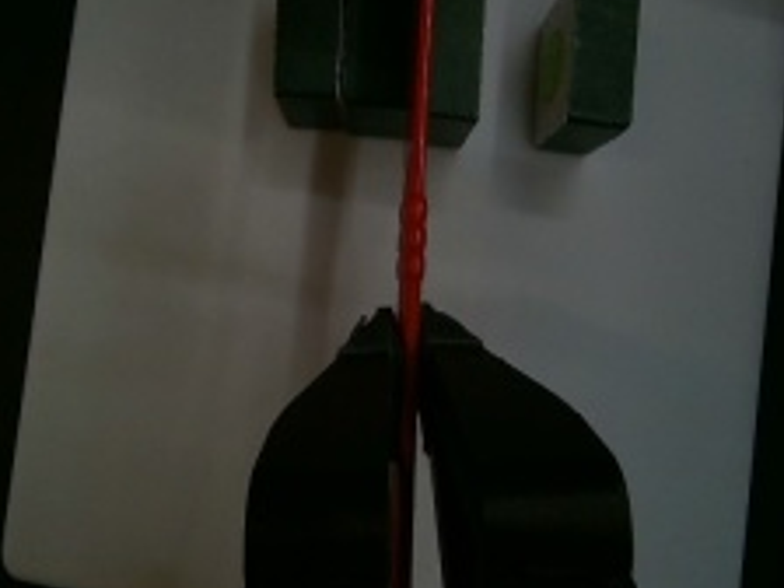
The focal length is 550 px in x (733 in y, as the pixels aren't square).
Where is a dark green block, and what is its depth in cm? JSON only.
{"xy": [589, 43], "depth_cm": 18.2}
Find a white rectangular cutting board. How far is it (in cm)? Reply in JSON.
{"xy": [204, 257], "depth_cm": 21.4}
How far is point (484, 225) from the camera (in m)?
0.22
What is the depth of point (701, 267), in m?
0.22
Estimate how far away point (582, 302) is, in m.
0.22
